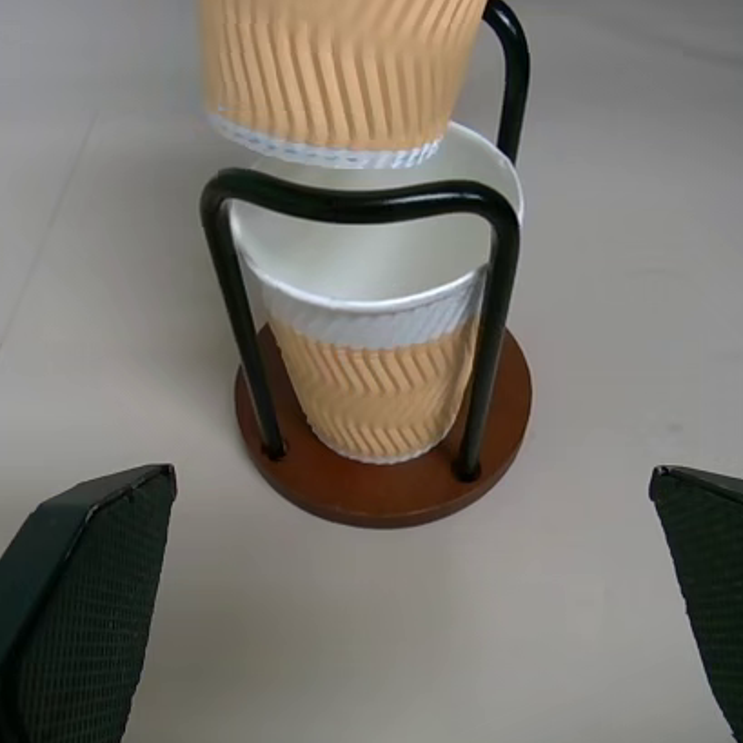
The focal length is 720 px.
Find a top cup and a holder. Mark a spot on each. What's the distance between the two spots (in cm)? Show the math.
Top cup: pixel (327, 80), depth ≈ 12.9 cm
Holder: pixel (433, 485), depth ≈ 23.8 cm
Gap across the image ≈ 8.8 cm
Depth gap = 23.8 - 12.9 = 10.9 cm
Total distance = √(gap across the image² + depth gap²) = √(8.8² + 10.9²) = 14.0 cm
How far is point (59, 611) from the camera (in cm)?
6.6
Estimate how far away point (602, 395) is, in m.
0.269
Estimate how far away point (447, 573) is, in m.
0.240
